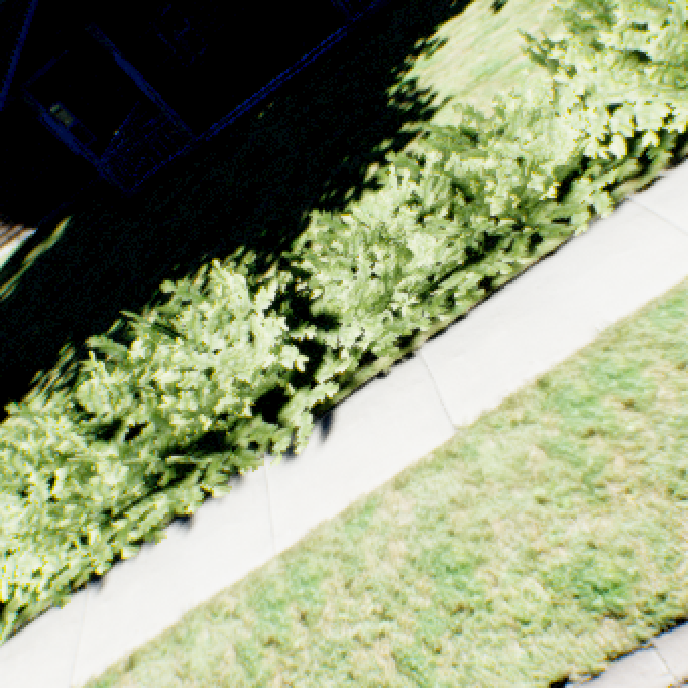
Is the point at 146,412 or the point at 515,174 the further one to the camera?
the point at 146,412

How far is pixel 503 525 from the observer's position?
4062 millimetres

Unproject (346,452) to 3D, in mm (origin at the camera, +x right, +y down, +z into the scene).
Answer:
(32, 913, 5466)

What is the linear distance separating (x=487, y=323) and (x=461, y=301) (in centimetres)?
47

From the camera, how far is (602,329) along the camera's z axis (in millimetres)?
4580

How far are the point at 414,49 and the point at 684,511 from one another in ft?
34.0

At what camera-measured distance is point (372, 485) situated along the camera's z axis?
5031mm

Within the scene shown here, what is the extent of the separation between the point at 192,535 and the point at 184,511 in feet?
0.87

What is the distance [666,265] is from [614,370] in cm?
97

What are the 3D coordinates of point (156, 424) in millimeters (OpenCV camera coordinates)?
(-1650, 712, 5878)

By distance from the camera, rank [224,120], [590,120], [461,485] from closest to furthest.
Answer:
[461,485] < [590,120] < [224,120]

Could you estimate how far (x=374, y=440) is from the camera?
5343mm

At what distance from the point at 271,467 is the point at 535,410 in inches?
94.6

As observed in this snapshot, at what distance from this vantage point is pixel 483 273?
5572mm

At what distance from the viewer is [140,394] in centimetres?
655

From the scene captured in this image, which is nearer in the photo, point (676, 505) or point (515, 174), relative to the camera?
point (676, 505)

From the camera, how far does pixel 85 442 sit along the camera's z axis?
6.30 metres

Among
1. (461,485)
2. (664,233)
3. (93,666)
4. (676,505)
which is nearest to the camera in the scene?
(676,505)

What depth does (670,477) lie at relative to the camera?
358 centimetres

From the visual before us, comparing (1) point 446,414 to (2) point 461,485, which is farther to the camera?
(1) point 446,414

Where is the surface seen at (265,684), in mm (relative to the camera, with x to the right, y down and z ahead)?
(-516, 2292, 4446)

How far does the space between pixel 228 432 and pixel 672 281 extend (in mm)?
4015

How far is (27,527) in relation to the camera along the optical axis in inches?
253
